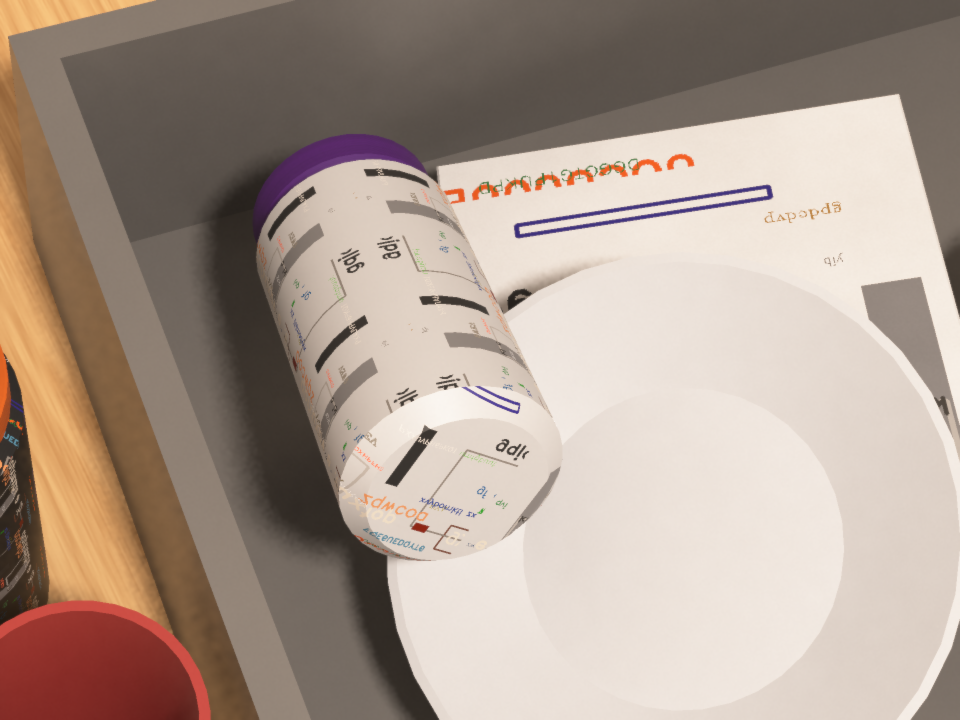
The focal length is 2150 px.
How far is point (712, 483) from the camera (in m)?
0.648
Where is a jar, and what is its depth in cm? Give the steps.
Pixel: (401, 352)
Edges: (300, 392), (495, 300)
Span in the image = √((495 − 300)² + (392 − 300)²) = 216 px
Physical span ≈ 6.1 cm
Distance = focal length × physical span / span in the image = 2150 × 6.1 / 216 = 60.7 cm
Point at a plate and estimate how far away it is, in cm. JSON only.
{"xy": [706, 514], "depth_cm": 64.6}
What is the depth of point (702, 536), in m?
0.645
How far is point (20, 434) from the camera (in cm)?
58.9
